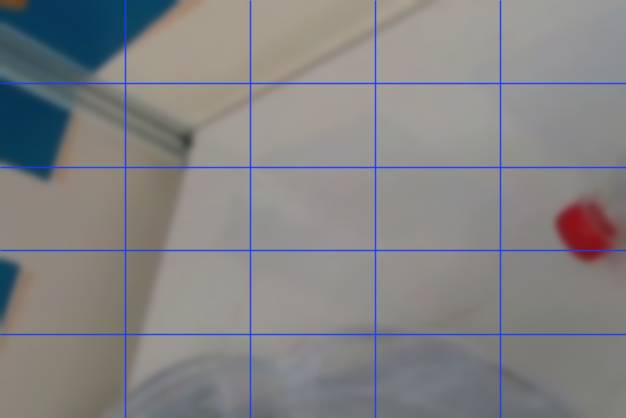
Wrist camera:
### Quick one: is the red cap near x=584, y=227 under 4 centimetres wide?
Yep.

